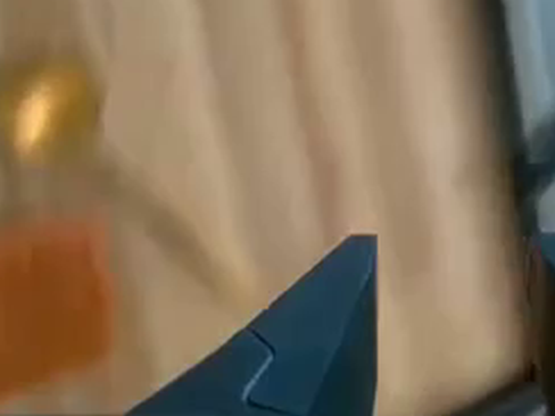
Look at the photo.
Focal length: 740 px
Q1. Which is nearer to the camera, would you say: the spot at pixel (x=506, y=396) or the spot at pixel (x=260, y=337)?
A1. spot at pixel (x=260, y=337)

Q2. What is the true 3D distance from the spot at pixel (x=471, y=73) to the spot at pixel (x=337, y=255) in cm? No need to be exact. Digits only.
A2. 41

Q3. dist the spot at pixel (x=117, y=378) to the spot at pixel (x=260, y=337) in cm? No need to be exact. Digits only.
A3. 35

